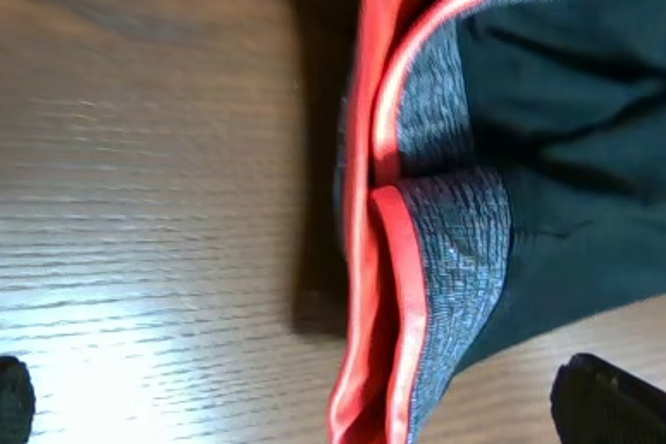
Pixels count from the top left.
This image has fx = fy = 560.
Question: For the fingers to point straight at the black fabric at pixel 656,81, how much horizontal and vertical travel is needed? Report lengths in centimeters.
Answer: Right: 15 cm and up: 1 cm.

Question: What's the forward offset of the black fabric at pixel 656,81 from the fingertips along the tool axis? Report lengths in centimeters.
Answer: Approx. 15 cm.

